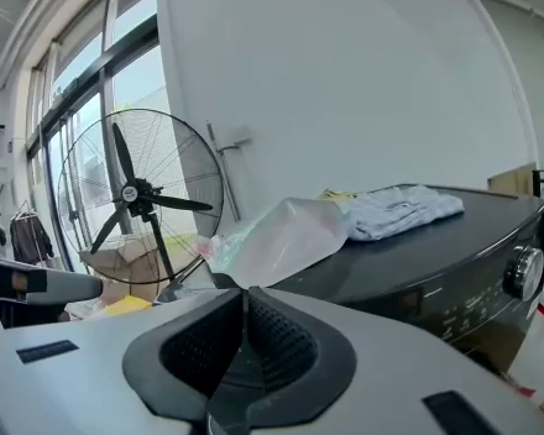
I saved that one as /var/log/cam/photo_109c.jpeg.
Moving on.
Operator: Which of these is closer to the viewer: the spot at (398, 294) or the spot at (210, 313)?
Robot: The spot at (210, 313), I think.
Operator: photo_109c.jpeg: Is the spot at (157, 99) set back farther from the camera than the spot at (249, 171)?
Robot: Yes.
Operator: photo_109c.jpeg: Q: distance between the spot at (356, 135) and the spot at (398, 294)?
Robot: roughly 828 mm
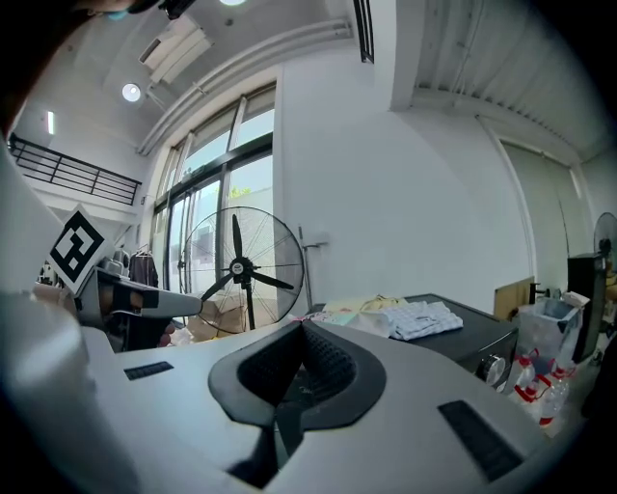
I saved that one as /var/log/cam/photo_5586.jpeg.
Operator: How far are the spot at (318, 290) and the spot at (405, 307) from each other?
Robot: The distance is about 619 mm.
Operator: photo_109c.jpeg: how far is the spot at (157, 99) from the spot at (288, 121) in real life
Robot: Close to 1136 mm.
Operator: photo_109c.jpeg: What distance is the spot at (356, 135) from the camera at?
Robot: About 787 mm.
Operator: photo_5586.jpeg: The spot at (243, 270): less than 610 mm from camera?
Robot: No.
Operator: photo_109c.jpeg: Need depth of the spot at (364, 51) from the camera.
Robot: It's roughly 683 mm from the lens.
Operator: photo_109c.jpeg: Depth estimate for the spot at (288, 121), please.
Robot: Around 809 mm.
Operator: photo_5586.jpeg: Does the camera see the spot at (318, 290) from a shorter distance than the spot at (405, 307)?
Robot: No.
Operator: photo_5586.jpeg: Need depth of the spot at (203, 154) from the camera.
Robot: Somewhere near 2054 mm.
